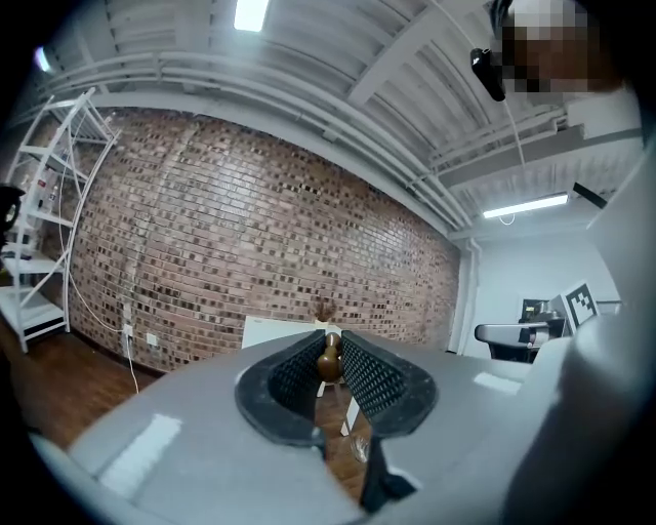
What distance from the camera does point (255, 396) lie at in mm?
40

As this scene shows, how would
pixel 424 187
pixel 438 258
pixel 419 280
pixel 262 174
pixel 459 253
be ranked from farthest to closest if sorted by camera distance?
1. pixel 459 253
2. pixel 438 258
3. pixel 419 280
4. pixel 424 187
5. pixel 262 174

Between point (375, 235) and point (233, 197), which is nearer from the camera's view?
point (233, 197)

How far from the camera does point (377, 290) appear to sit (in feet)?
5.50

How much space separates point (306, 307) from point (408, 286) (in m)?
1.41

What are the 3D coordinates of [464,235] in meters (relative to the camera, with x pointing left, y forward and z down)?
(-2.472, 2.286, -0.446)

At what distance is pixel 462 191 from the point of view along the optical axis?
1.94 metres

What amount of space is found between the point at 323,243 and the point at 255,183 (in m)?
0.79

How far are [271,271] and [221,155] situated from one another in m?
1.08

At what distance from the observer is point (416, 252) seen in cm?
205.2

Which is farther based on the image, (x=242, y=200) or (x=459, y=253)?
(x=459, y=253)

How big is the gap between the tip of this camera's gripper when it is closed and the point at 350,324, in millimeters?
1528

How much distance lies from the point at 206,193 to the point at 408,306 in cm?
252.6

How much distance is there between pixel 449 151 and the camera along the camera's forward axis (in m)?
1.33

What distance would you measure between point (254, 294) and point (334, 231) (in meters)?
0.90

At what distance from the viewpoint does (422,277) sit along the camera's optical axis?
211.0cm

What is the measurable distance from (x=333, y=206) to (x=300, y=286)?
0.82m

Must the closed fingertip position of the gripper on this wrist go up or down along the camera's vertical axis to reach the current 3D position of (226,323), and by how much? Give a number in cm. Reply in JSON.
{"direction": "down", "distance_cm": 43.4}

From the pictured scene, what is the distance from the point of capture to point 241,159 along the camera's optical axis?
1076 mm

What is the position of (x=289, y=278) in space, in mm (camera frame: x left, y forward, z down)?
(332, 1249, 155)

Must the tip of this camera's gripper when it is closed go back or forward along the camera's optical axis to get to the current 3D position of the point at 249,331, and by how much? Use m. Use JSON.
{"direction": "forward", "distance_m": 0.719}

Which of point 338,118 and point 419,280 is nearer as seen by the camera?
point 338,118

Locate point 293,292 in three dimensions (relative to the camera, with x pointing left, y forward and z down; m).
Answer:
(0.302, 1.258, 0.277)

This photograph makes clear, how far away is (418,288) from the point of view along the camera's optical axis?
2053 millimetres

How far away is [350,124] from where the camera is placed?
124.2 centimetres

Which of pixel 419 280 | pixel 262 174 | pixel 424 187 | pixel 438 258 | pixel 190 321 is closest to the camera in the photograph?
pixel 190 321

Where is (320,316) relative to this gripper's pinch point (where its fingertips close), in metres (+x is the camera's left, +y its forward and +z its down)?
(0.081, 1.042, 0.385)
